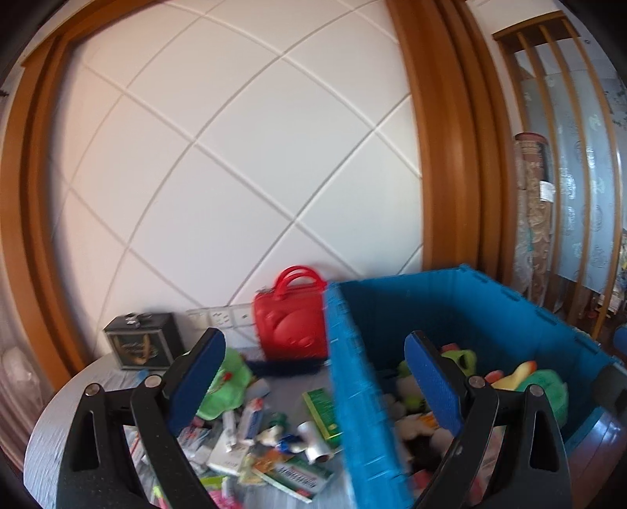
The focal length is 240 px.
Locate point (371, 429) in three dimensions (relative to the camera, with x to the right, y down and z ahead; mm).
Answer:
(57, 159, 189)

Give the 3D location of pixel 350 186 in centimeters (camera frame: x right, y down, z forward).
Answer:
(12.1, -25.4, 74.1)

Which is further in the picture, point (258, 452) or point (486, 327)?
point (486, 327)

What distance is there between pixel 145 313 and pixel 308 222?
26.37 inches

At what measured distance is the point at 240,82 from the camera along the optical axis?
0.585 metres

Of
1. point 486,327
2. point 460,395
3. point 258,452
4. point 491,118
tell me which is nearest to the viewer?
point 460,395

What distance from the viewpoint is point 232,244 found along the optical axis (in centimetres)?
72.6

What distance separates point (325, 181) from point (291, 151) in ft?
0.463

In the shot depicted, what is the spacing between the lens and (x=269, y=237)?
29.15 inches

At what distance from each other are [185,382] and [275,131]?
744 mm

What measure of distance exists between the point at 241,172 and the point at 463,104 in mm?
792

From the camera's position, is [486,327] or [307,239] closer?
[486,327]

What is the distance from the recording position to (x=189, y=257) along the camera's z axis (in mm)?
709

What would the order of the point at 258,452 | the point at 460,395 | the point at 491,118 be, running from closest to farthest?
the point at 460,395
the point at 258,452
the point at 491,118

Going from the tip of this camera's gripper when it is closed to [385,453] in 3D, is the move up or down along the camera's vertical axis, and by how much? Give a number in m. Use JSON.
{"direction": "down", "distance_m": 0.126}

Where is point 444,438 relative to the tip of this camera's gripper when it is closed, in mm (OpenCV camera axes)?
(224, 259, 152)

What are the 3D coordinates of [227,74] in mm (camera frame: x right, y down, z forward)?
(-276, -624, 567)

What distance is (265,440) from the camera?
1.339 ft

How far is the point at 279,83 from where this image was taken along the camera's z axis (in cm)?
61.1

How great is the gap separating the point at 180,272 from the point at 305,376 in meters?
0.519

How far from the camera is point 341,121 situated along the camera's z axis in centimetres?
68.1

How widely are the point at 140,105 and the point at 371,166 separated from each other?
844mm

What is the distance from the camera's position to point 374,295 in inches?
23.67

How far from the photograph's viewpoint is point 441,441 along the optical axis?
0.929 ft

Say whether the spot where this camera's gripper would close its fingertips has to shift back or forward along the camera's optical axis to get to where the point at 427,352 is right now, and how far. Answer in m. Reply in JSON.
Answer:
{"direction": "back", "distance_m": 0.042}

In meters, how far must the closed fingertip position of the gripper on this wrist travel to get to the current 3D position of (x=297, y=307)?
0.536

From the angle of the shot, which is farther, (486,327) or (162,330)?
(162,330)
